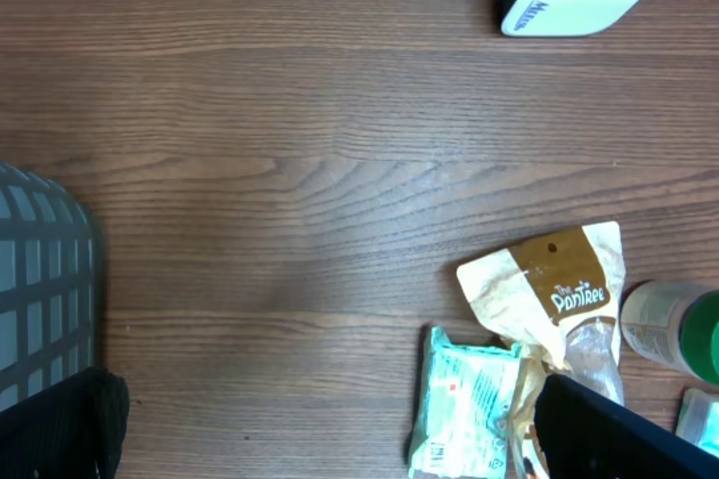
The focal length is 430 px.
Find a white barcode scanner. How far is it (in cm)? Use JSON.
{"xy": [521, 19], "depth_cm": 31.9}
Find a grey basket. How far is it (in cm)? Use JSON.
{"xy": [0, 248], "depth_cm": 19.7}
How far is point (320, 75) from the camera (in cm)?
34.4
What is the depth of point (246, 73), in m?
0.342
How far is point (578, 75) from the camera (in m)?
0.351
